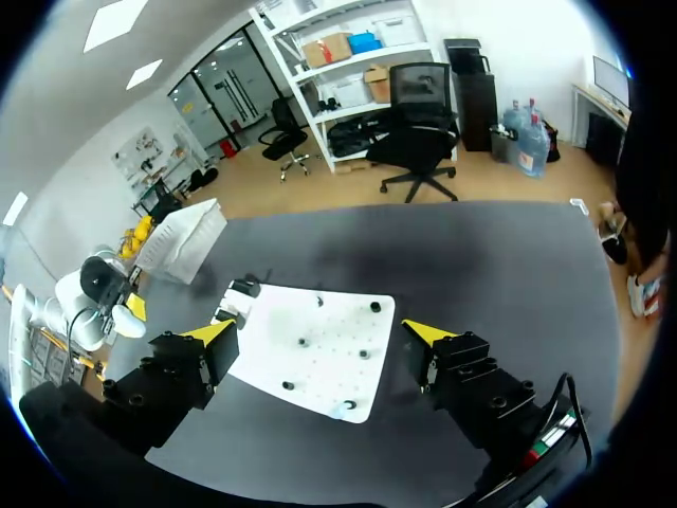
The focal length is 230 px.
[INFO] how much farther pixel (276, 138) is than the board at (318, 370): 1.83 m
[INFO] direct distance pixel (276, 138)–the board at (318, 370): 2.28 m
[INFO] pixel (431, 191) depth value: 1.40 m
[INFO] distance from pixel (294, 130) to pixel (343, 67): 0.85 m
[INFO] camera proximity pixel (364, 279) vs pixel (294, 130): pixel (364, 279)
